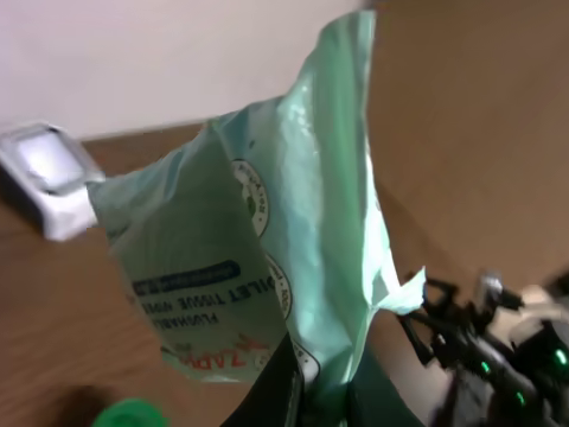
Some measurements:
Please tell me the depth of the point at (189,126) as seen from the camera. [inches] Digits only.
32
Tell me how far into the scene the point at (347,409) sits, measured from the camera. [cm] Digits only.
6
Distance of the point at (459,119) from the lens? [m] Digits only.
0.89
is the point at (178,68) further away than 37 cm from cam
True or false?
True
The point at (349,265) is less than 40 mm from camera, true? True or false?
False
